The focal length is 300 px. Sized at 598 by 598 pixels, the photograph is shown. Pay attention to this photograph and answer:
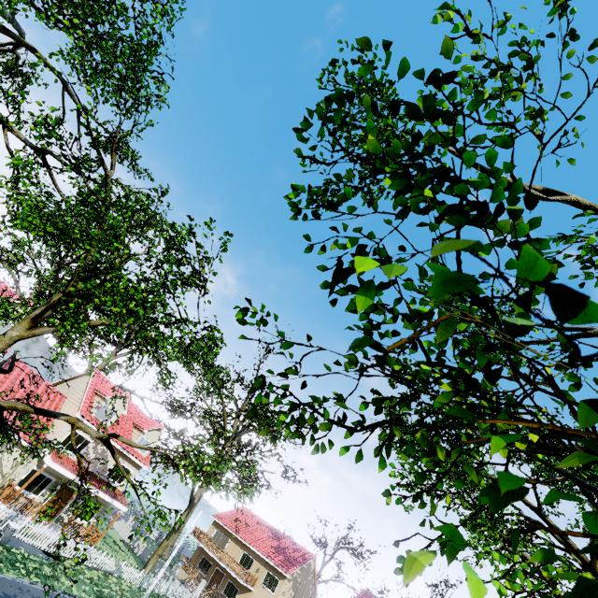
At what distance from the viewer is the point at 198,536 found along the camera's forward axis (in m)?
38.0

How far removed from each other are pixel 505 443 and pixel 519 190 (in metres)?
1.39

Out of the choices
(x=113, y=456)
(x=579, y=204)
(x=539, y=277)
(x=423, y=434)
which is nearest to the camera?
(x=539, y=277)

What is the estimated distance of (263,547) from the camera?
3769 centimetres

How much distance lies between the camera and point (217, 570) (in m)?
37.0

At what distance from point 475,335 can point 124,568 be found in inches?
1284

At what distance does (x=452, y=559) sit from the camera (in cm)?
102

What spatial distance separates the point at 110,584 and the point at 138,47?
30557 millimetres

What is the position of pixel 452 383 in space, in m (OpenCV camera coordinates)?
(1.04, 0.57, 2.01)

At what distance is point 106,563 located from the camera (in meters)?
23.0

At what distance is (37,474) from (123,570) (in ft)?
40.7

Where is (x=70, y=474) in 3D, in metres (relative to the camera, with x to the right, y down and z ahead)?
(-15.91, 12.20, 20.83)

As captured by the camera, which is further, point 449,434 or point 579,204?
point 579,204

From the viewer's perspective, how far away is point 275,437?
3.06m

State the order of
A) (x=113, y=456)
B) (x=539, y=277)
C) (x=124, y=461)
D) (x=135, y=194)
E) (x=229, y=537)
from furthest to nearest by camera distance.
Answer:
(x=229, y=537), (x=124, y=461), (x=135, y=194), (x=113, y=456), (x=539, y=277)

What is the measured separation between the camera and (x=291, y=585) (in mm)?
35156

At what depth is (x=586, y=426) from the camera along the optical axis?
0.85 meters

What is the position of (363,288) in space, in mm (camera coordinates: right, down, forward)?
(207, -35, 966)

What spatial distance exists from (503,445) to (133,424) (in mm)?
33264

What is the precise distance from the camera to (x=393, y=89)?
1137 cm

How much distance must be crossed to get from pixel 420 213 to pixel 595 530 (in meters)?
1.79

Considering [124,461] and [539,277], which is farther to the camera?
[124,461]

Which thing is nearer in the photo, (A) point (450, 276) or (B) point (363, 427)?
(A) point (450, 276)
